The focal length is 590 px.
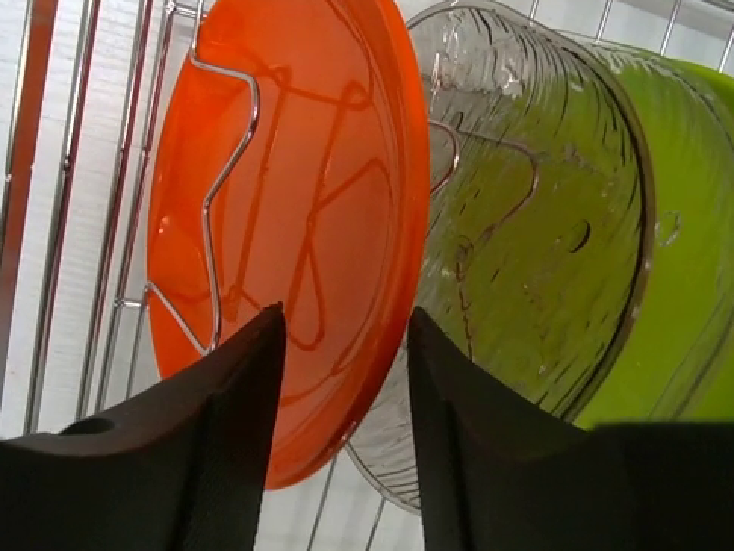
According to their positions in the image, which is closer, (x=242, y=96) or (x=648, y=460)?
(x=648, y=460)

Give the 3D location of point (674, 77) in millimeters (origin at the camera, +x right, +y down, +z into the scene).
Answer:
(79, -51, 149)

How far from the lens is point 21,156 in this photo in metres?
0.22

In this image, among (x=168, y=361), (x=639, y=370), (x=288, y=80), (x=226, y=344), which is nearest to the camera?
(x=226, y=344)

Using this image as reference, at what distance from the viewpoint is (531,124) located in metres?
0.16

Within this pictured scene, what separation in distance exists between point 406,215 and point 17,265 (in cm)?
19.0

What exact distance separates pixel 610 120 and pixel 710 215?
3.3 cm

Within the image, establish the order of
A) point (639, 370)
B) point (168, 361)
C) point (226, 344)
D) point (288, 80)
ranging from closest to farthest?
1. point (226, 344)
2. point (639, 370)
3. point (288, 80)
4. point (168, 361)

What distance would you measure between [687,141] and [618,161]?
0.083 feet

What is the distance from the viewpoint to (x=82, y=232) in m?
0.24

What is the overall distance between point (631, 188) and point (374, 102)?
6.0cm

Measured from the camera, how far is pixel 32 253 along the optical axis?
0.770 ft

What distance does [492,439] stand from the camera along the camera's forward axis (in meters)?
0.07

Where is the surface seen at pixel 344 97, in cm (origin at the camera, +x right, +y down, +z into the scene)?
(-0.6, -4.4, 14.5)

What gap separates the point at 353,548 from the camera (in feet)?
1.03

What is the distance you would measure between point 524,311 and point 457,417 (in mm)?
77

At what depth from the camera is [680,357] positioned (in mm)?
140

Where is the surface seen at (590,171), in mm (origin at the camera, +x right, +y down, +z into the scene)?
(53, -24, 138)

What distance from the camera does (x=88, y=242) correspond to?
238mm

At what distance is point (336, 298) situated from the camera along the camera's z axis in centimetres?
14.9

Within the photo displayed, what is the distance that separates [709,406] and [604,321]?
6.7 centimetres
